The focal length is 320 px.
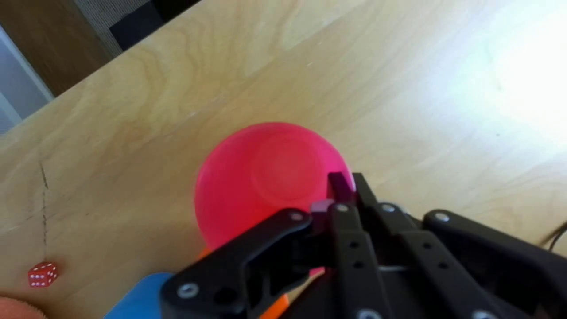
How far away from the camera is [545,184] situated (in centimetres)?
29.8

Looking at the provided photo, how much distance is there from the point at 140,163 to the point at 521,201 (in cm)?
34.3

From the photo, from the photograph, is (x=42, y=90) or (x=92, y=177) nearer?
(x=92, y=177)

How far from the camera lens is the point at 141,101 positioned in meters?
0.26

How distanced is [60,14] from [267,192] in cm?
113.0

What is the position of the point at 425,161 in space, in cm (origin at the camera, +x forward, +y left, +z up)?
(28.8, -12.3, -0.1)

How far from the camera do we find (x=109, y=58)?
1003 mm

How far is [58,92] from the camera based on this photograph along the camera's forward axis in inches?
40.21

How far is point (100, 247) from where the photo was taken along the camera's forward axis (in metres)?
0.29

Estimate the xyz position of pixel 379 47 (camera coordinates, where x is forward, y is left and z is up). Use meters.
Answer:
(0.262, -0.075, 0.091)

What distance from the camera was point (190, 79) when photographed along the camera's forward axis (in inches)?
10.29

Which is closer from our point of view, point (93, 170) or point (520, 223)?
point (93, 170)

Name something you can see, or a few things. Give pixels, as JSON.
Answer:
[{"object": "orange cup", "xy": [276, 307]}]

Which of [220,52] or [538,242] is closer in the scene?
[220,52]

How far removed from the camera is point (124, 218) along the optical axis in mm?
285

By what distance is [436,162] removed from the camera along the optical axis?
0.29 metres

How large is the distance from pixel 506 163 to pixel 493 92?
66 mm

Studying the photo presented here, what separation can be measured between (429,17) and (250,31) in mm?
143
